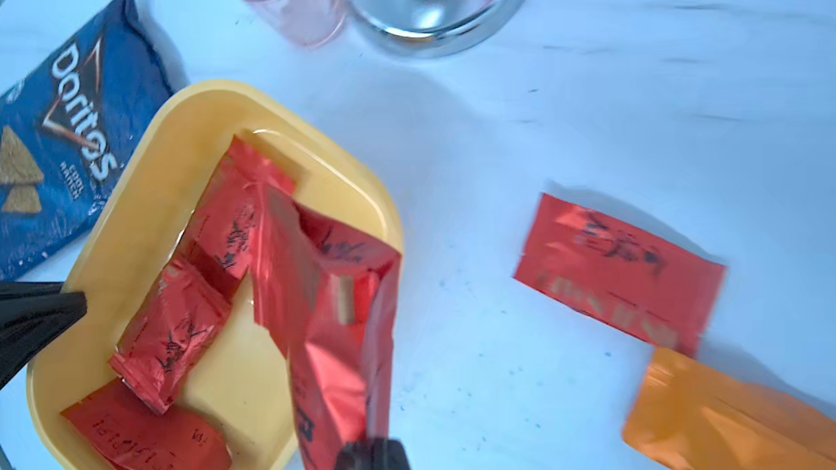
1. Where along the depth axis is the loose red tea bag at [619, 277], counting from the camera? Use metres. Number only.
0.266
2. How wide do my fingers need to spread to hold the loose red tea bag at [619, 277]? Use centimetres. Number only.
5.5
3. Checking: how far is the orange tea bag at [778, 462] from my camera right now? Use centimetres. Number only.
22.6
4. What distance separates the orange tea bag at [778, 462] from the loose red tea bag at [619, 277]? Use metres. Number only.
0.105
